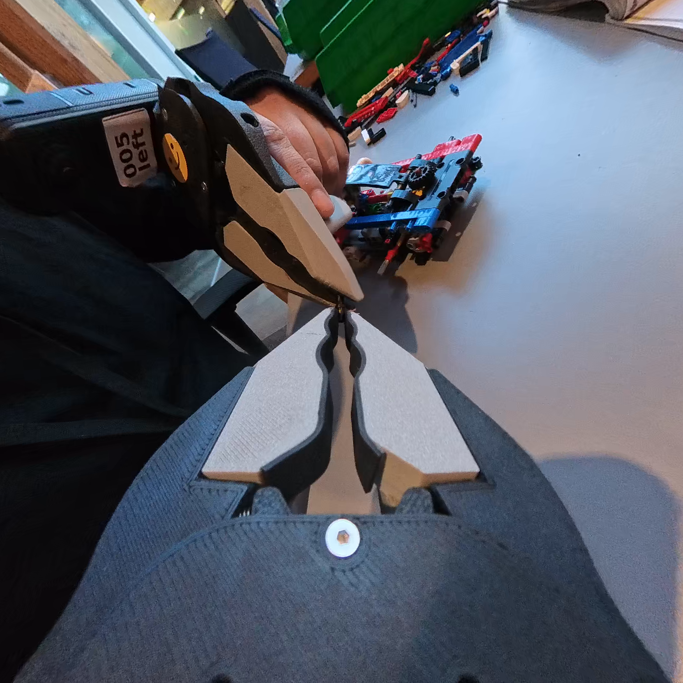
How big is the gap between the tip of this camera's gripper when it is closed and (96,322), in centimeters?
24.9

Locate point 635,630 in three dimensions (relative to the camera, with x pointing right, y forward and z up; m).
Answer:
(0.105, 0.102, -0.103)

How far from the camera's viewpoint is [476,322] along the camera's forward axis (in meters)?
0.20

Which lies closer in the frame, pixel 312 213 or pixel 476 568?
pixel 476 568

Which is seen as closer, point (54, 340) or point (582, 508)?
point (582, 508)

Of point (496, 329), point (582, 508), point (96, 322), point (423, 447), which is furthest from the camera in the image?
point (96, 322)

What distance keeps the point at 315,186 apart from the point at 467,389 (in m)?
0.15

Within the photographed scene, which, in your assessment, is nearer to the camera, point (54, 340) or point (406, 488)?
point (406, 488)

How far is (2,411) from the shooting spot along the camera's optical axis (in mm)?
199

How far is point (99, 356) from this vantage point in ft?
0.85

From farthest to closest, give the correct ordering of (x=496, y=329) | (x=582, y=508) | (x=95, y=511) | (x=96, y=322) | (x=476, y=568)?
(x=96, y=322)
(x=95, y=511)
(x=496, y=329)
(x=582, y=508)
(x=476, y=568)

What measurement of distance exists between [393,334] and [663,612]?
18.1cm

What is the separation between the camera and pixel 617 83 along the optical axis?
22.2 cm

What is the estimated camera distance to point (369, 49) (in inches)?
18.75

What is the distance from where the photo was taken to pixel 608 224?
0.575 feet

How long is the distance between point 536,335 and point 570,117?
204mm

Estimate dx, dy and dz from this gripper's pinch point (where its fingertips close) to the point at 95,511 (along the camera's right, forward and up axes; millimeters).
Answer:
(-188, 68, -145)

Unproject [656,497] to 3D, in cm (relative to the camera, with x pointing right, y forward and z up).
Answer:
(12.6, 11.4, -6.2)

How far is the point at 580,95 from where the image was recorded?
0.781ft

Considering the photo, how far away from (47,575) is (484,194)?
43.2 cm

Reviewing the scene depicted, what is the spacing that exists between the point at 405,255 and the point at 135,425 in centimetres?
28.7

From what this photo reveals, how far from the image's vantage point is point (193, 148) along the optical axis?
0.16 metres

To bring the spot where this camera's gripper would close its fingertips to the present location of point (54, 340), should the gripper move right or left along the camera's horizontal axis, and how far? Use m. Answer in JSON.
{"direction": "left", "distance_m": 0.231}

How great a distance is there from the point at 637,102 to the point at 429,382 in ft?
0.93

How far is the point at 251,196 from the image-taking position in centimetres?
15.1

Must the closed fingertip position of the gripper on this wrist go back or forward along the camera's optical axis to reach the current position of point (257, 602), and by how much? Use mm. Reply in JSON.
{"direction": "back", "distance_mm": 110}

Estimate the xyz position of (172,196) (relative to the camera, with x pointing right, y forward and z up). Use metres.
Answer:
(-0.210, 0.357, 0.181)
